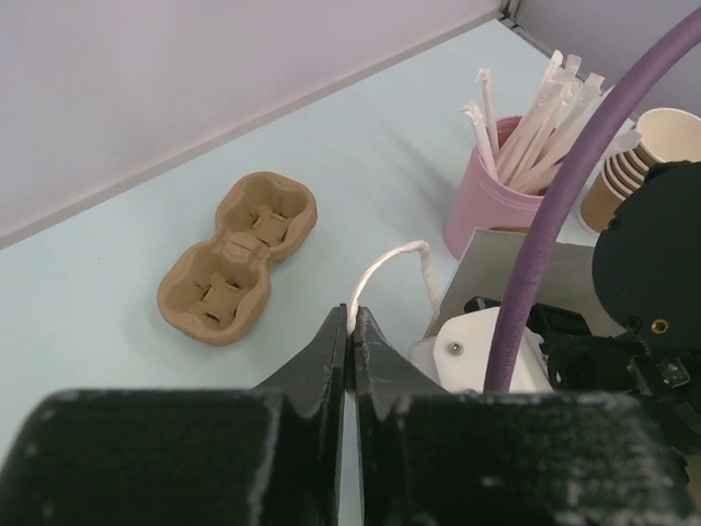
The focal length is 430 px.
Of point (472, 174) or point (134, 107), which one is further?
point (134, 107)

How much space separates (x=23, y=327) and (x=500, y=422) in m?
0.60

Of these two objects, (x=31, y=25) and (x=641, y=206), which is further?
(x=31, y=25)

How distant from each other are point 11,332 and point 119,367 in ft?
0.45

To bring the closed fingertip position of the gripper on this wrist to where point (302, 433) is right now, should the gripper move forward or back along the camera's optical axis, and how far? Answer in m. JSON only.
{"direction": "back", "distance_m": 0.105}

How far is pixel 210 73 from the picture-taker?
1.844ft

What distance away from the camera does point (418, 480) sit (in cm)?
3.3

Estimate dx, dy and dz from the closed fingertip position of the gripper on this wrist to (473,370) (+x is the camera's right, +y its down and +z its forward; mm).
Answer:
(50, 24, 22)

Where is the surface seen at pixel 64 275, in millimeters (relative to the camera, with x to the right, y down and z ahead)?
(-356, 11, 520)

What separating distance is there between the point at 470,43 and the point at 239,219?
53.7 centimetres

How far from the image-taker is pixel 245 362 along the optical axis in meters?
0.47

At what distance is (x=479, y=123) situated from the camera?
39.4 cm

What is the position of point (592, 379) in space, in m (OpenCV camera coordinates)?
(0.112, 0.053, 0.199)

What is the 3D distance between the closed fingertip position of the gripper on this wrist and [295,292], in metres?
0.37

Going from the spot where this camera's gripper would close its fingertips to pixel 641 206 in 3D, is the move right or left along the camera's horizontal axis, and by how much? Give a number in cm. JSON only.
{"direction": "right", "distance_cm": 9.1}

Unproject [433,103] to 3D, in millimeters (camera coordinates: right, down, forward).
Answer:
(125, -257, 675)

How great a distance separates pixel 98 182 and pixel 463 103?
553 mm

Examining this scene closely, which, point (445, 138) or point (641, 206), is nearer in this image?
point (641, 206)

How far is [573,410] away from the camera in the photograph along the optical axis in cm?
3.3

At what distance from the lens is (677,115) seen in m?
0.46

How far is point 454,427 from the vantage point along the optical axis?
0.03 m

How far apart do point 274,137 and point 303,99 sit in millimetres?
96

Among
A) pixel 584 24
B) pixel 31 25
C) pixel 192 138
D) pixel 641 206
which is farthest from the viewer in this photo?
pixel 584 24

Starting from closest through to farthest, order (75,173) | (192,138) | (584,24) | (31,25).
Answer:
(31,25)
(75,173)
(192,138)
(584,24)

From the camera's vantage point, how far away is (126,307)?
50.2 cm

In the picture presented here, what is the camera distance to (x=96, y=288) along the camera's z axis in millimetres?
513

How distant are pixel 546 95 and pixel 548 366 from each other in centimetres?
31.7
